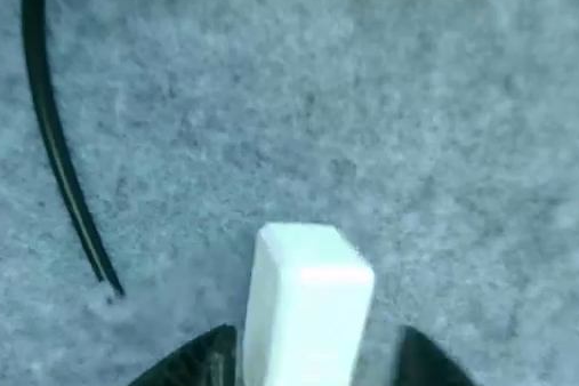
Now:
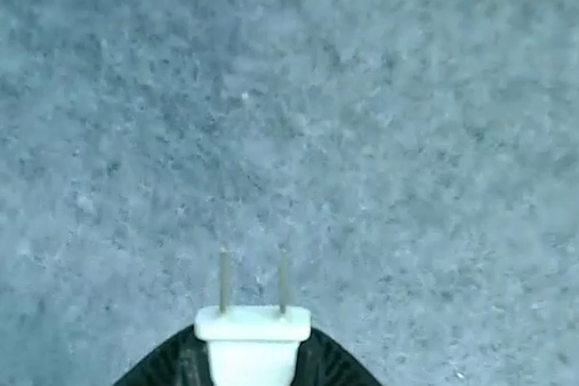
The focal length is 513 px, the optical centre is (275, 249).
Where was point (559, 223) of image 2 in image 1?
out of view
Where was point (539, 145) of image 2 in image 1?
out of view
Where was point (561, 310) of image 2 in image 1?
out of view
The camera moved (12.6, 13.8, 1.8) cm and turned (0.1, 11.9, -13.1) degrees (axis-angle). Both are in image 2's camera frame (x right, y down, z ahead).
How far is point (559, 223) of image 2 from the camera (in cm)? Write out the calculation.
Match in image 1: out of view, so can't triangulate
Depth ~ 17.5 cm
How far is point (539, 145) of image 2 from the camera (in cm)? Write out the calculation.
Match in image 1: out of view, so can't triangulate
Depth ~ 16.6 cm
